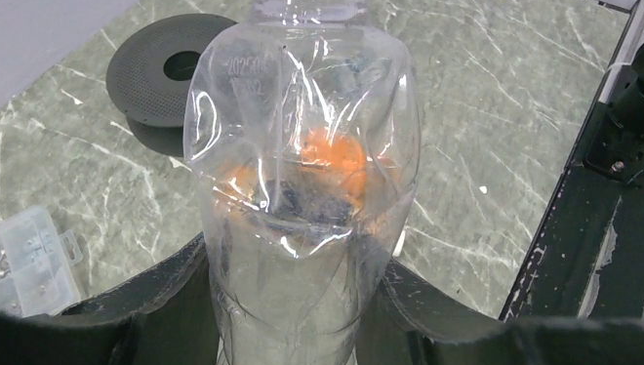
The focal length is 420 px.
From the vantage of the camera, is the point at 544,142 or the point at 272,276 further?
the point at 544,142

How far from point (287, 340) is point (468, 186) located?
464 millimetres

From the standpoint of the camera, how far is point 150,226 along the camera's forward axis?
49.3 cm

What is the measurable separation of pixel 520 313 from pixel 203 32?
517mm

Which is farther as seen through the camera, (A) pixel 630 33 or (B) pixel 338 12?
(A) pixel 630 33

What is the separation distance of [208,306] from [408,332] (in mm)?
61

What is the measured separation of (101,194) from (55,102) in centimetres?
18.8

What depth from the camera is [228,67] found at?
0.087 m

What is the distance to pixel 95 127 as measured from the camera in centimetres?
56.9

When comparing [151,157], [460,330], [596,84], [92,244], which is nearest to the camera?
[460,330]

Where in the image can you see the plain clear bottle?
(303, 174)

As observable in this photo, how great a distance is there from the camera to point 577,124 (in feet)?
1.859

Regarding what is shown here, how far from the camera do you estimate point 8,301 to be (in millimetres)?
406

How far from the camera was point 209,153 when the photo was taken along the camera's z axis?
0.295 ft

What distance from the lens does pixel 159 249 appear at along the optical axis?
47.9 centimetres

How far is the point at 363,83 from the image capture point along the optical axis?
0.083 meters

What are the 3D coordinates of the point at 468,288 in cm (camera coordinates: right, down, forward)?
(15.7, 11.4, 45.5)

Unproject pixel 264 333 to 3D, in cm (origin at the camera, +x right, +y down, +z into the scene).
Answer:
(-1.3, 3.4, 9.5)
